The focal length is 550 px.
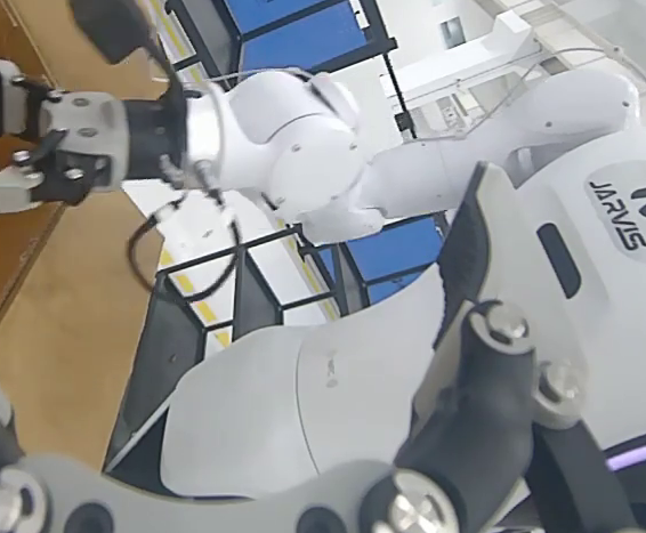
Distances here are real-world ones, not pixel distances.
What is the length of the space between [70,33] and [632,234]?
473mm

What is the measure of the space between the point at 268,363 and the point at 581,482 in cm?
54.1

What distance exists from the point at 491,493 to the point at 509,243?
0.152ft

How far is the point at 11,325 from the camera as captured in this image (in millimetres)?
336

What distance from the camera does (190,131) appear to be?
1.123 feet

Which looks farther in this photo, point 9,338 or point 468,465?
point 9,338

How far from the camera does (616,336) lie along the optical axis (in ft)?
1.306

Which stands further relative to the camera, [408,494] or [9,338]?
[9,338]

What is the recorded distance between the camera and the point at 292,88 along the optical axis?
39.5cm

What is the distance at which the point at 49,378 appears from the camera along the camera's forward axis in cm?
35.3

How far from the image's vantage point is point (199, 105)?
34.7 centimetres

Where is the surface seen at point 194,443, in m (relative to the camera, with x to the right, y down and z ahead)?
(-0.139, 0.190, 0.622)

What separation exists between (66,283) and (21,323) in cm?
6.3

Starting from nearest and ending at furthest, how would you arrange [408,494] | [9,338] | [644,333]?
[408,494] → [9,338] → [644,333]

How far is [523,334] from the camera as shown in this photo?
0.297ft

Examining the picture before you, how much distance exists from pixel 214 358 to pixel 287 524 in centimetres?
65.2

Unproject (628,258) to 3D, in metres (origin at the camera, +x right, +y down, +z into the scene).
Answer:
(0.198, -0.008, 0.405)

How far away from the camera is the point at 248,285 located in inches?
73.32

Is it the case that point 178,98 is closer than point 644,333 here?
Yes

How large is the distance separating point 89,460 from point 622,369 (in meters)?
0.342

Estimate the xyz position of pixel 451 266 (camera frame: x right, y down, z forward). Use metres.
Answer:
(0.024, 0.000, 0.115)

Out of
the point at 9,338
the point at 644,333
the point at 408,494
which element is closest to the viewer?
the point at 408,494

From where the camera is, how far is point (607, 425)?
0.403 m
